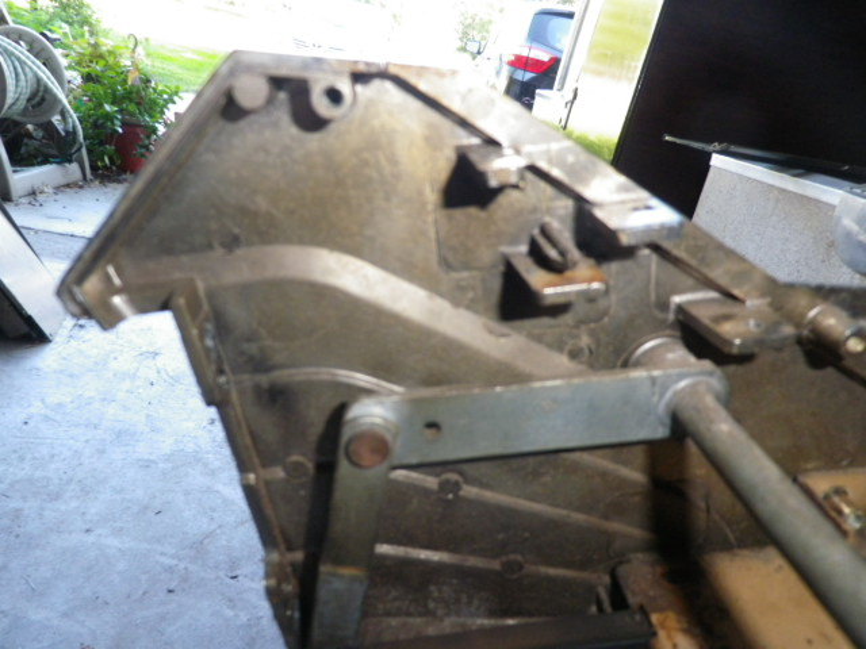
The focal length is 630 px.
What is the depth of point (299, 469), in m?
0.46
